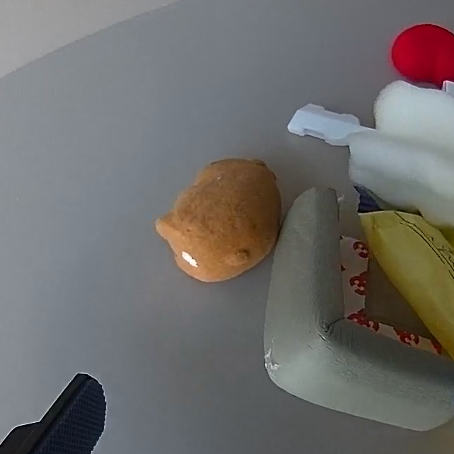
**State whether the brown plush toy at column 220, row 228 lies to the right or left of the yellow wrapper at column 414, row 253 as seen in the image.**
left

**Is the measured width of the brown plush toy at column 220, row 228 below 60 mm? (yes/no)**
yes

